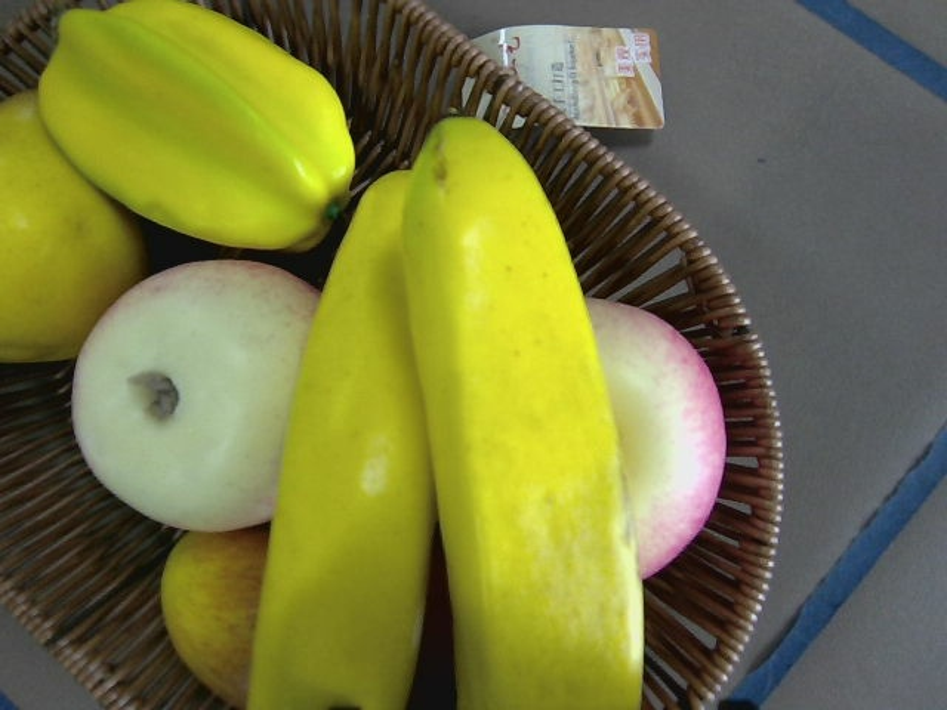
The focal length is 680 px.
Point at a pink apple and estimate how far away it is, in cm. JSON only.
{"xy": [188, 366], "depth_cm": 17.6}
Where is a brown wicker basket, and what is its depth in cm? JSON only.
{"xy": [80, 558], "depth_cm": 23.0}
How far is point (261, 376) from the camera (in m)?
0.176
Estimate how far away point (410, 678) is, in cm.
13.4
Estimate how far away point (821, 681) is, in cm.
23.2
